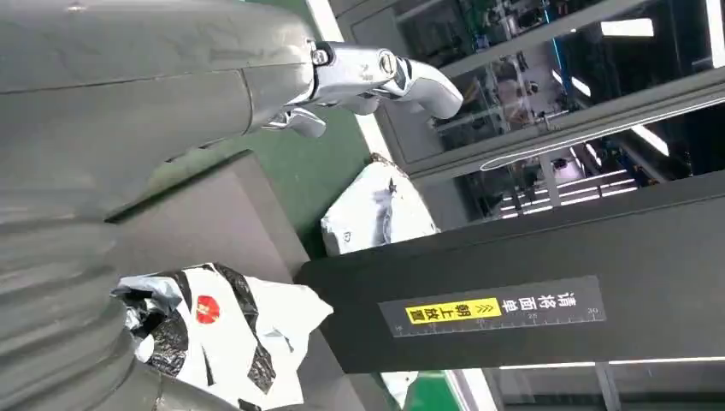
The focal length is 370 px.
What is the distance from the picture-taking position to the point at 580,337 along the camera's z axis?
0.355 metres

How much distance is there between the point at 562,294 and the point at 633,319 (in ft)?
0.205

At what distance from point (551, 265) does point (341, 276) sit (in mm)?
216

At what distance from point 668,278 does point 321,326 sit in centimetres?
36.0

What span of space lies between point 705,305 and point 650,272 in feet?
0.164

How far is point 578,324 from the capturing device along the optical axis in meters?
0.349

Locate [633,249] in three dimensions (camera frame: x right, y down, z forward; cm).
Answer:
(22.5, 3.5, 30.3)

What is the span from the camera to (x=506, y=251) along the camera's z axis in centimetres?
34.1

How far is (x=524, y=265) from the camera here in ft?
1.119

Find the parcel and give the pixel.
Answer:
(230,334)

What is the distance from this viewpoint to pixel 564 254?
1.064ft

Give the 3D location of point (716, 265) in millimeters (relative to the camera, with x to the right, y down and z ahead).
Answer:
(278, 45, 287)

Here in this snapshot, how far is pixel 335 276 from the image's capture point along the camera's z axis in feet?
1.404

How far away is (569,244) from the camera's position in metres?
0.319

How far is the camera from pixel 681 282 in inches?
11.86
